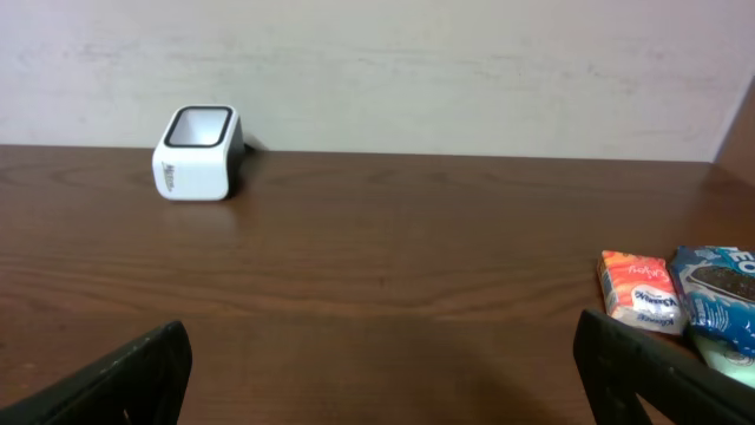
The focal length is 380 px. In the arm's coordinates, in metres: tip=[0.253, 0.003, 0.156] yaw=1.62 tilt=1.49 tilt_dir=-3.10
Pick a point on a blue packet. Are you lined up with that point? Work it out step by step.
Blue packet: at (711, 270)
Going straight down, the gripper lands: below the picture
Offset right in the picture ≈ 0.269 m
Offset up in the picture ≈ 0.175 m
Picture right, in the arm's axes = (cos(yaw), sin(yaw)) = (cos(1.62), sin(1.62)) = (-0.049, 0.999)
Picture up, in the arm's axes = (-sin(yaw), cos(yaw)) = (-0.999, -0.049)
Move = offset right * picture right + offset up * picture up = 0.269 * (-0.049, 0.999) + 0.175 * (-0.999, -0.049) = (-0.188, 0.260) m
Target = tip + move = (0.253, 0.003) + (-0.188, 0.260) = (0.065, 0.263) m
Distance to move = sqrt((-0.188)^2 + 0.260^2) = 0.321 m
Lined up (within 0.02 m)? 0.321 >= 0.02, so no
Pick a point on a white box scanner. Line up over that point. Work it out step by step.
White box scanner: at (197, 155)
Going straight down, the gripper lands: below the picture
Offset right in the picture ≈ -0.205 m
Offset up in the picture ≈ 0.352 m
Picture right, in the arm's axes = (cos(yaw), sin(yaw)) = (cos(1.62), sin(1.62)) = (-0.049, 0.999)
Picture up, in the arm's axes = (-sin(yaw), cos(yaw)) = (-0.999, -0.049)
Move = offset right * picture right + offset up * picture up = -0.205 * (-0.049, 0.999) + 0.352 * (-0.999, -0.049) = (-0.342, -0.222) m
Target = tip + move = (0.253, 0.003) + (-0.342, -0.222) = (-0.089, -0.219) m
Distance to move = sqrt((-0.342)^2 + (-0.222)^2) = 0.408 m
Lined up to begin with (within 0.02 m)? 0.408 >= 0.02, so no
